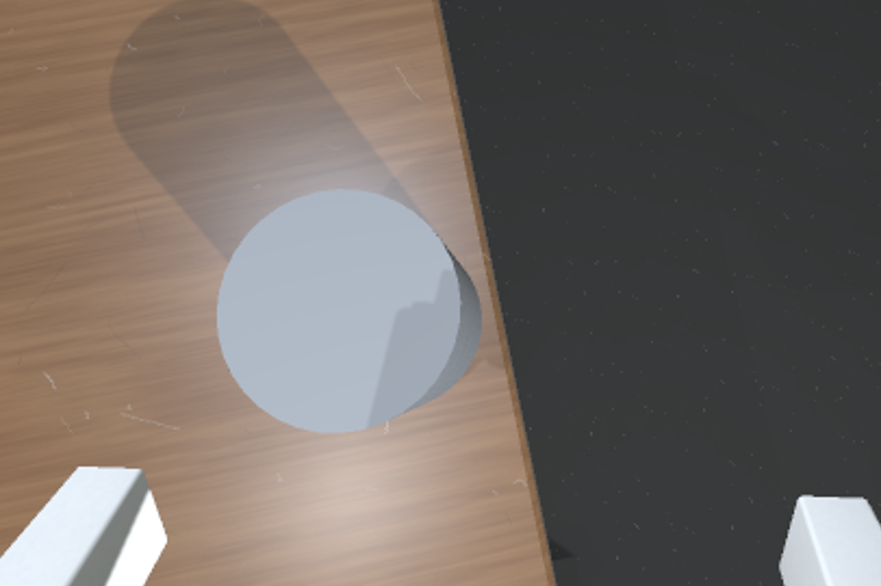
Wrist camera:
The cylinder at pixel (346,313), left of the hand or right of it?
Left, as far as I can tell.
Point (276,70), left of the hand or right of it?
Left, as far as I can tell.
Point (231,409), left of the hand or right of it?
Left, as far as I can tell.
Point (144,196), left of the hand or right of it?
Left, as far as I can tell.
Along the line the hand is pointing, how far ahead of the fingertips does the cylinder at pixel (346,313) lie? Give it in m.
0.089 meters or so.
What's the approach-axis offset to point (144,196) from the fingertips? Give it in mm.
Still 179 millimeters.
